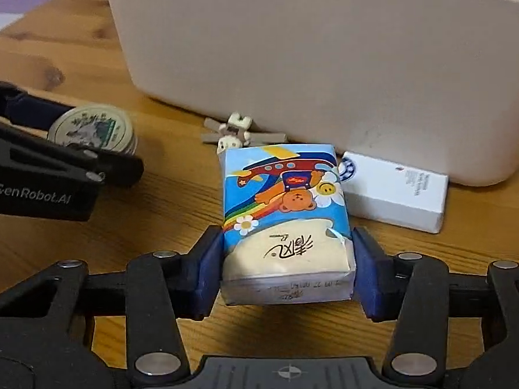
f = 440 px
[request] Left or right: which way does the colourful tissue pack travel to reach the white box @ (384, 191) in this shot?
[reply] right
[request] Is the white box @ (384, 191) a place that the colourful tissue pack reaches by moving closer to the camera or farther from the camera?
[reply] farther
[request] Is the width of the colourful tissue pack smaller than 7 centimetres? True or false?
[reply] True.
